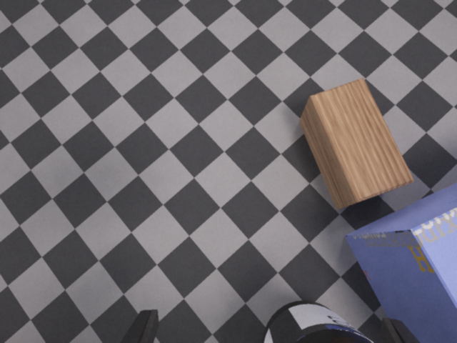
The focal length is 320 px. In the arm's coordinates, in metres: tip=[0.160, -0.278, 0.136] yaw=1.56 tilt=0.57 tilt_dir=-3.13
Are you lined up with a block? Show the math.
Block: at (353, 144)
Where the gripper would land: (257, 283)
Offset right in the image ≈ 0.054 m
Offset up in the image ≈ 0.085 m
Image right, in the arm's axes = (cos(yaw), sin(yaw)) = (cos(1.56), sin(1.56)) = (0.011, 1.000)
Image up, in the arm's axes = (-sin(yaw), cos(yaw)) = (-1.000, 0.011)
Move = offset right × image right + offset up × image up = 0.054 × (0.011, 1.000) + 0.085 × (-1.000, 0.011) = (-0.084, 0.055) m
New position = tip + move = (0.160, -0.278) + (-0.084, 0.055) = (0.076, -0.223) m
Length of the move = √((-0.084)² + 0.055²) = 0.100 m
Lined up (within 0.02 m)? 0.100 ≥ 0.02, so no
